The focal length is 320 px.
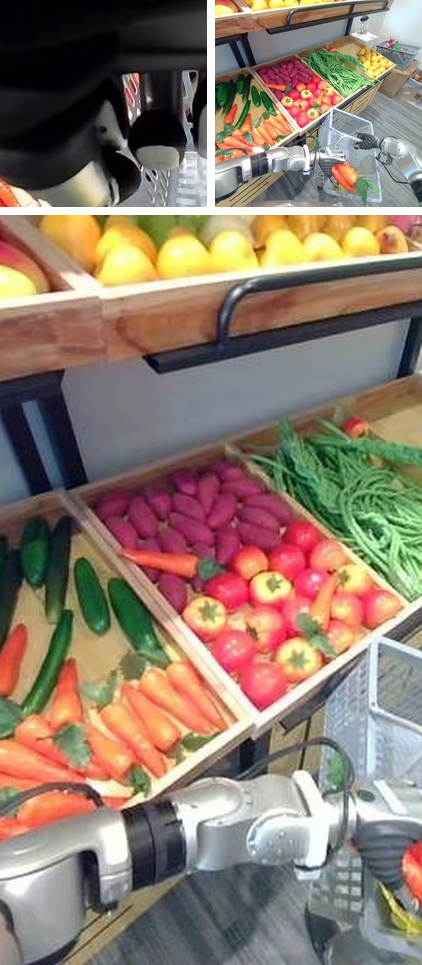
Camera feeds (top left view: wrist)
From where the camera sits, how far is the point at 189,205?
1.124 ft

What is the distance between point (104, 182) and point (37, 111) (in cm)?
4.3

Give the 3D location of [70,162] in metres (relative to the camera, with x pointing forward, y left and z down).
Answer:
(0.076, 0.008, 0.014)

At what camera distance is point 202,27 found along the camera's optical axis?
0.209ft

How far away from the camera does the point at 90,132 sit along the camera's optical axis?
0.077 meters

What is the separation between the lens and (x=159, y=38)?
0.222ft

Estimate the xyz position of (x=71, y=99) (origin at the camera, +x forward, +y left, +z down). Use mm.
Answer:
(64, 6, 0)

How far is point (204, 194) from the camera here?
0.346 m

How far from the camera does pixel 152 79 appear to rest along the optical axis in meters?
0.099

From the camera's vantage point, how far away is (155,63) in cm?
7.2

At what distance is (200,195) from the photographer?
0.347 meters

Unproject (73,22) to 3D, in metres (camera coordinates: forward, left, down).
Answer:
(0.058, 0.005, -0.013)

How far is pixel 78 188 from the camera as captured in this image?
85 millimetres
